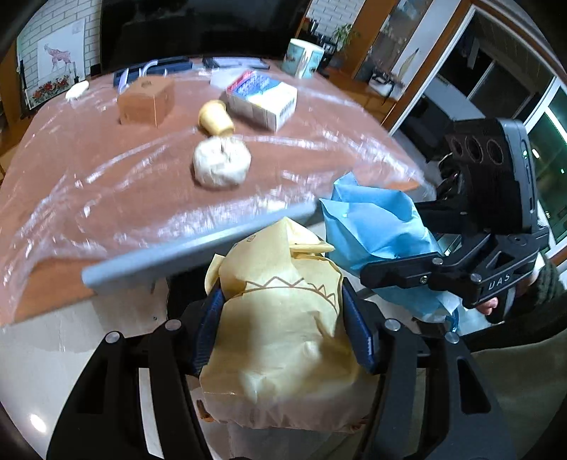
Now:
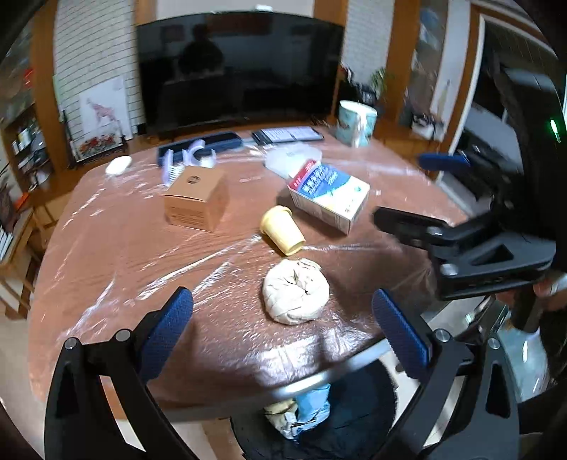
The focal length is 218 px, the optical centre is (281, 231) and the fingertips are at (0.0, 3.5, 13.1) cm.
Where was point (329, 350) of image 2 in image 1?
[249, 211]
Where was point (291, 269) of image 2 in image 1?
[219, 143]
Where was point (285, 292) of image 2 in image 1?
[211, 157]
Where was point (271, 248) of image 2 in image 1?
[205, 136]
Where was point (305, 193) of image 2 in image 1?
[239, 94]
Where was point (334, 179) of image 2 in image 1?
[266, 84]
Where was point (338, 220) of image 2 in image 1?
[266, 116]
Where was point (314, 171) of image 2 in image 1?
[250, 78]
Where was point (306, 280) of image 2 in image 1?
[231, 151]
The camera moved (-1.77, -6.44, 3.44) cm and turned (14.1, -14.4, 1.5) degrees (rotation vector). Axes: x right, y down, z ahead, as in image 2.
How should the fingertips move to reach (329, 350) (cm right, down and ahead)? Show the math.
Same point in image 1: (249, 211)
Lens distortion: too large to triangulate
Estimated depth: about 15.1 cm
Right of the camera: about 3.8 cm
Down from the camera: about 9.5 cm
Offset = (right, down, depth) - fingertips = (3.8, 9.5, 15.1) - (0.0, 3.5, 13.1) = (3.8, 6.0, 2.0) cm
Would the fingertips close on that exact spot? no
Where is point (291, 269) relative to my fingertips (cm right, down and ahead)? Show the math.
Same point in image 1: (219, 143)
Lens distortion: too large to triangulate
Estimated depth: about 17.7 cm
Right of the camera = (x - centre x) * depth / focal length = (291 - 281) * 17.7 / 218 = 0.8 cm
Down from the camera = (y - centre y) * depth / focal length = (269 - 231) * 17.7 / 218 = 3.1 cm
Offset = (right, down, depth) - fingertips = (0.8, 3.1, 17.7) - (0.0, 3.5, 13.1) = (0.8, -0.4, 4.6) cm
Would the fingertips close on that exact spot? no
